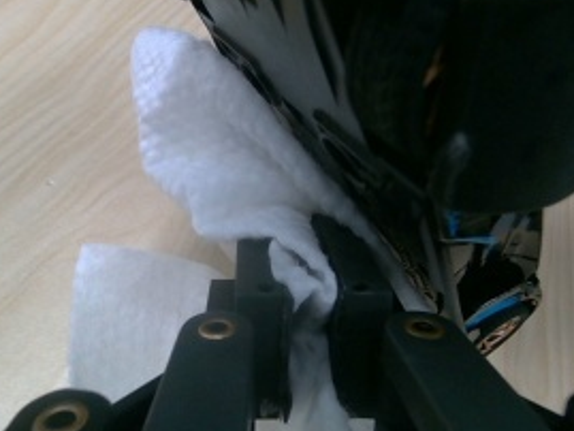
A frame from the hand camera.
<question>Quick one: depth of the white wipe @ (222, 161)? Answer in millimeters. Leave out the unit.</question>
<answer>120</answer>
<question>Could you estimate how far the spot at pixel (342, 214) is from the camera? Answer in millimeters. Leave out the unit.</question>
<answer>108</answer>
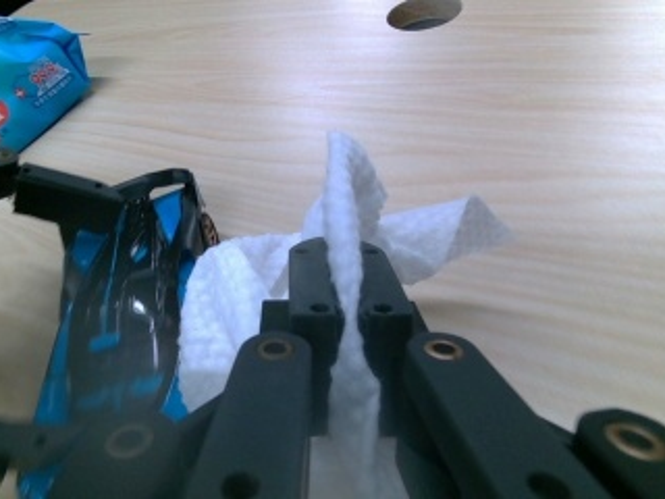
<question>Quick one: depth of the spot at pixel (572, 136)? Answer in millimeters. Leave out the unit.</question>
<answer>212</answer>
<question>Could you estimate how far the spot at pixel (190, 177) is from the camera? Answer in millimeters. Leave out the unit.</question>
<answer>204</answer>
